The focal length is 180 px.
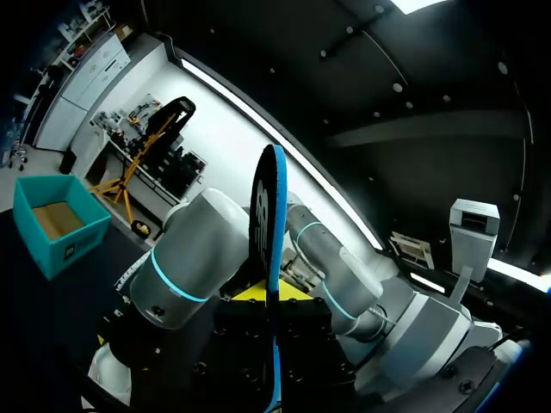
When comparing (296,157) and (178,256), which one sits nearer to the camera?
(178,256)

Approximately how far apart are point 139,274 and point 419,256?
4.17m

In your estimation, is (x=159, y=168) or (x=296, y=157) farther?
(x=296, y=157)

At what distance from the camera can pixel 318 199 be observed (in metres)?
3.60

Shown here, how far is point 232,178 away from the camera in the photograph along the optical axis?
9.835 feet

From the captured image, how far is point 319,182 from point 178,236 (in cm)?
342.1

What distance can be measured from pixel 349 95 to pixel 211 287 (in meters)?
2.67

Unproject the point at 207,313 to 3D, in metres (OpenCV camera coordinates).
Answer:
(-0.307, 0.475, 0.708)

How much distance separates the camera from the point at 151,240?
95.63 inches

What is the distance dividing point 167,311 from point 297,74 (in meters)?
3.09

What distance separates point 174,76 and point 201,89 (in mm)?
683

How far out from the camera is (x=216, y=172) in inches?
113.27

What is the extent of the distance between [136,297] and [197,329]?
1.800ft

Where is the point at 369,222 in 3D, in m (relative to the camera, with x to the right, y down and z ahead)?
(2.176, 0.258, 3.741)

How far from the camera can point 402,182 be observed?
2.61m

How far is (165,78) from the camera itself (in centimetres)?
227.6

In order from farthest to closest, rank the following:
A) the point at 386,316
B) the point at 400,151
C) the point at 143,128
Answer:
the point at 143,128 → the point at 400,151 → the point at 386,316

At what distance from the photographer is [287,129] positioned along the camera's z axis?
286.8 centimetres

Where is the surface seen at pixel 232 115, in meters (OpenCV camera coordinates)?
(-0.748, -1.694, 2.857)

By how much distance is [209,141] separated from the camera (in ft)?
9.09

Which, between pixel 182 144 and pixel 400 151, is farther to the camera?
pixel 182 144

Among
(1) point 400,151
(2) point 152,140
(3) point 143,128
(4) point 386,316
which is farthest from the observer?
(3) point 143,128

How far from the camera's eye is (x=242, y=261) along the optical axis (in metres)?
0.20
